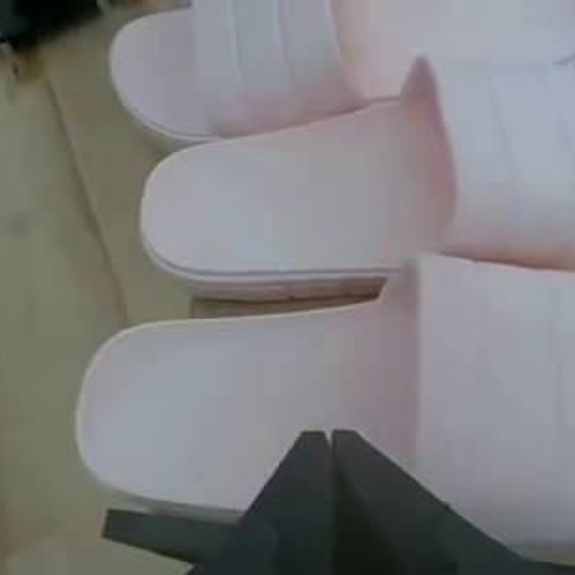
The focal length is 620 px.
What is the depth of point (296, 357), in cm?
24.2
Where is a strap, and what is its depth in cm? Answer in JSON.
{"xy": [268, 50], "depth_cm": 27.7}
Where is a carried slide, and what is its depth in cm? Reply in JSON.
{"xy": [555, 391], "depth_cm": 19.7}
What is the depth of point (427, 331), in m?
0.199
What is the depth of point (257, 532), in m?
0.068
